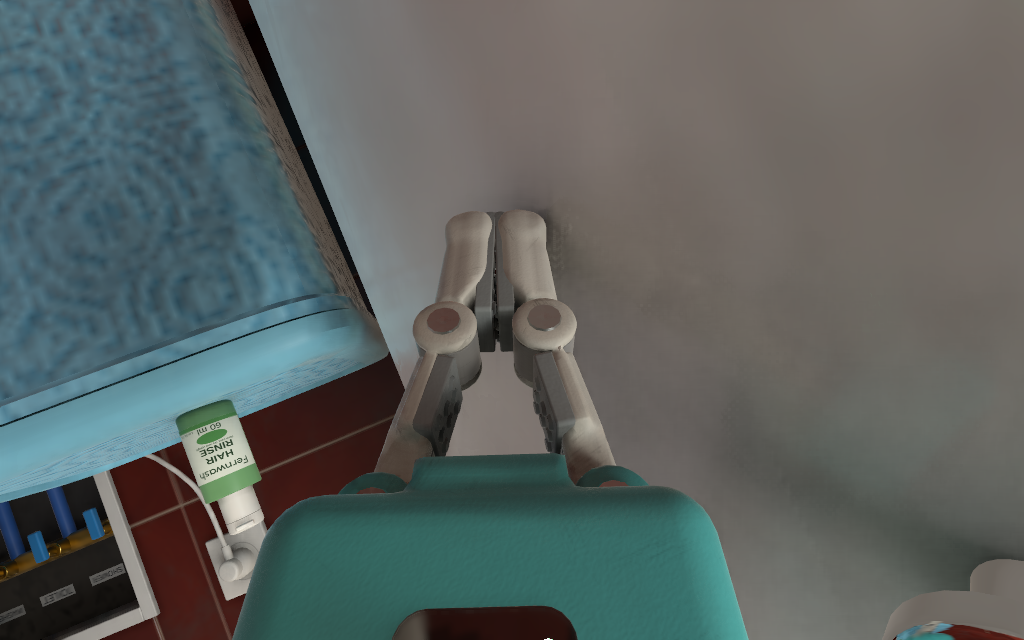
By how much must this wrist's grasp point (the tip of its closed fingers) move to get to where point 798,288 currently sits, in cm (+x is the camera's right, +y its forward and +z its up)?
(5.2, -3.9, -0.9)

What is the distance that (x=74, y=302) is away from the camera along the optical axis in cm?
29.5

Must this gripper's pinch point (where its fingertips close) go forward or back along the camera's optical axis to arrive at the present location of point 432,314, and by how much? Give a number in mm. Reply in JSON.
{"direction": "back", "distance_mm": 24}

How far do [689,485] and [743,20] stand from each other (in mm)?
93

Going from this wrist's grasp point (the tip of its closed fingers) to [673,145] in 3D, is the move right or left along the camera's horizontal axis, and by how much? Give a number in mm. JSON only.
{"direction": "right", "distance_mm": 34}

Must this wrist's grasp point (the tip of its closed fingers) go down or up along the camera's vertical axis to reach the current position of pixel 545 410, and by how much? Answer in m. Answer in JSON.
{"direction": "down", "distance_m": 0.031}

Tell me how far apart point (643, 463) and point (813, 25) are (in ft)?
0.311

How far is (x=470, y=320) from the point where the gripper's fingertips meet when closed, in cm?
2.8

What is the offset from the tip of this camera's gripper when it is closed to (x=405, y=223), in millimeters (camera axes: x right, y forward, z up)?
(-40, 77, 25)

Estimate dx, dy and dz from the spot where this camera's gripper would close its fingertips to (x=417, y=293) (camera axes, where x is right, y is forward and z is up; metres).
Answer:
(-0.038, 0.092, -0.003)

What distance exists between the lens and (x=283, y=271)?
0.324m

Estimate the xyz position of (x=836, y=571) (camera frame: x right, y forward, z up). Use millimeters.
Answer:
(60, 89, -47)

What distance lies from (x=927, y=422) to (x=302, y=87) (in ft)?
0.987

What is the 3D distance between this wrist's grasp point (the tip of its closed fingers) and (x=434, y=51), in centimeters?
6.9

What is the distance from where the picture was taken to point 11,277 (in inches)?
11.50

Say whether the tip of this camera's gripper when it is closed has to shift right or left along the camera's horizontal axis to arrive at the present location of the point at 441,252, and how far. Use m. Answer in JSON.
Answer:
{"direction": "left", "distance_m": 0.022}

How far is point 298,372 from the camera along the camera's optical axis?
38.5cm

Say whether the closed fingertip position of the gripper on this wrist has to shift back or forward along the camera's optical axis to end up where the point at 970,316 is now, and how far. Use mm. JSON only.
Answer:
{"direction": "back", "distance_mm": 55}

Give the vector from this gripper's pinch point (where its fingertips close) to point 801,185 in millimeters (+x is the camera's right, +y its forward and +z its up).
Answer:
(49, -44, 7)

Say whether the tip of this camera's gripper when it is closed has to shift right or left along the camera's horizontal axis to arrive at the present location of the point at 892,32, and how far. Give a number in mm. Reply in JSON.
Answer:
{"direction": "right", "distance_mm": 53}
